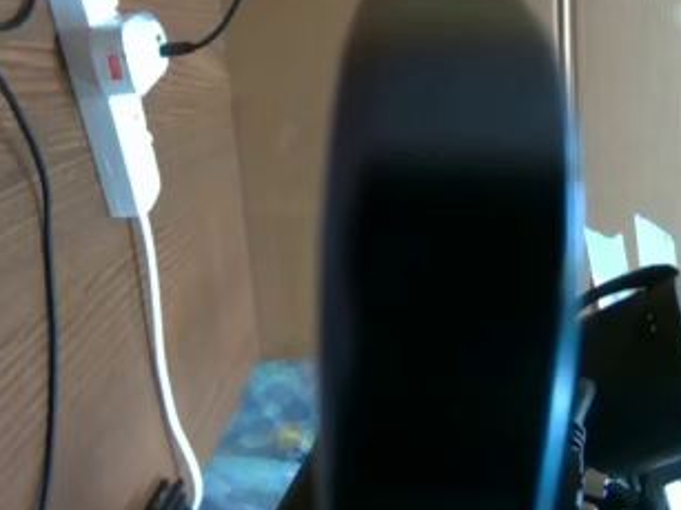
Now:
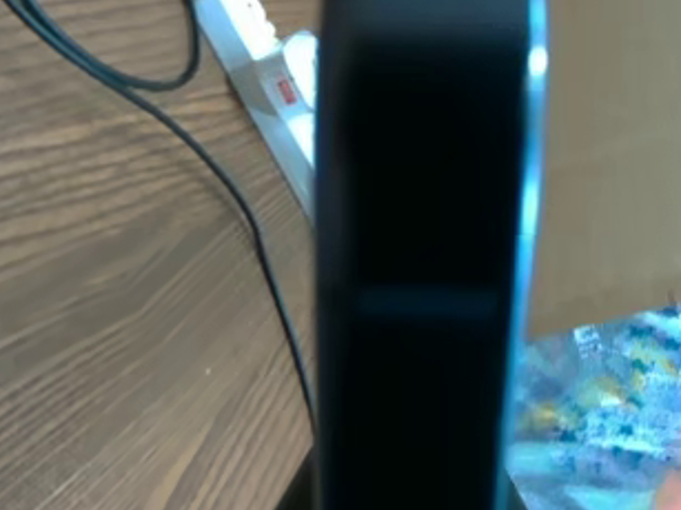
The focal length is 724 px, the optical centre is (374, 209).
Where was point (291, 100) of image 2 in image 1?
[117, 77]
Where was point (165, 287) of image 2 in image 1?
out of view
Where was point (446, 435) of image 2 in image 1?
on the gripper
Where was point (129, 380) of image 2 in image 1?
out of view
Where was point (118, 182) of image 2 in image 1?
out of view
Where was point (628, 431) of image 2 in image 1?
hidden
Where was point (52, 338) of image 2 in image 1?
out of view
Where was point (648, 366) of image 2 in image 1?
hidden
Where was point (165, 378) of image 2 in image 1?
out of view
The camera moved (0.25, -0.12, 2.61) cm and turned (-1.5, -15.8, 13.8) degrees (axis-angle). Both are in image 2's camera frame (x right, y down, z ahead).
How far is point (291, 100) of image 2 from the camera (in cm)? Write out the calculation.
Match in image 1: (117, 77)
Lens distortion: small
Without the rotation = (117, 77) rotated by (1.5, 15.8, -13.8) degrees = (300, 104)
Parallax in x = 300 - 291 = 9 px, too small to triangulate
Estimated depth: about 48.4 cm
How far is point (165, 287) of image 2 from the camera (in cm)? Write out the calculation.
Match in image 1: out of view, so can't triangulate
Estimated depth: about 36.8 cm
